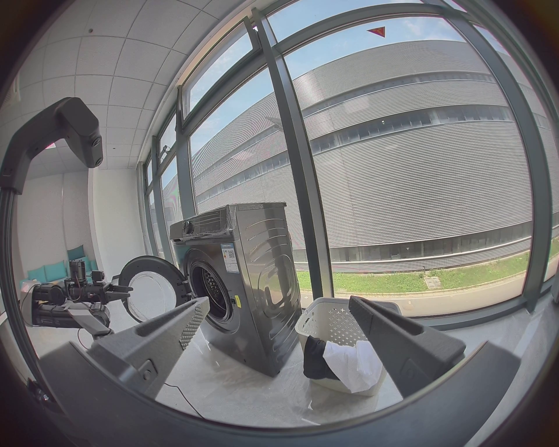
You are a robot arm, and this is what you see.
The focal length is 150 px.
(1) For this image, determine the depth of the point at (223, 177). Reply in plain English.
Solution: That's 1374 mm.
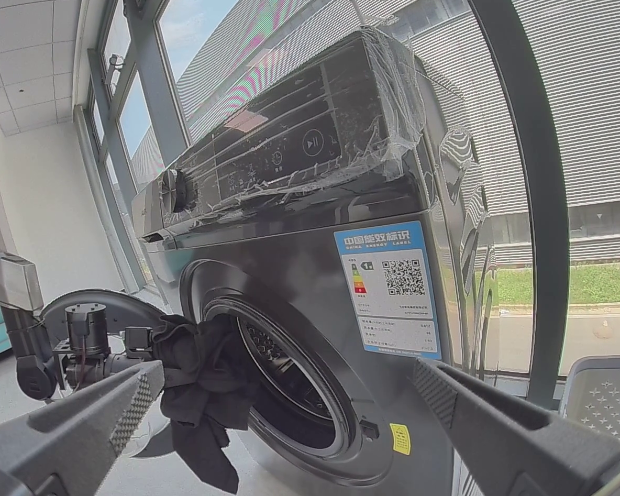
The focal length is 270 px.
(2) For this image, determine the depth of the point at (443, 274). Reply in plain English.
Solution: That's 179 mm.
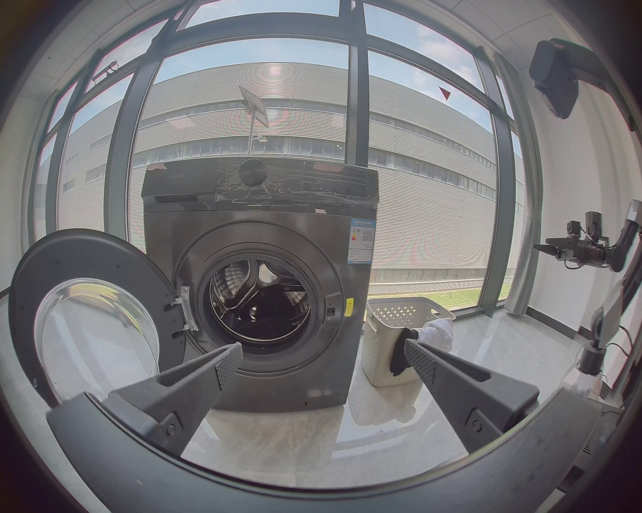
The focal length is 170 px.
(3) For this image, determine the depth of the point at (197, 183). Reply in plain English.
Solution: That's 330 mm.
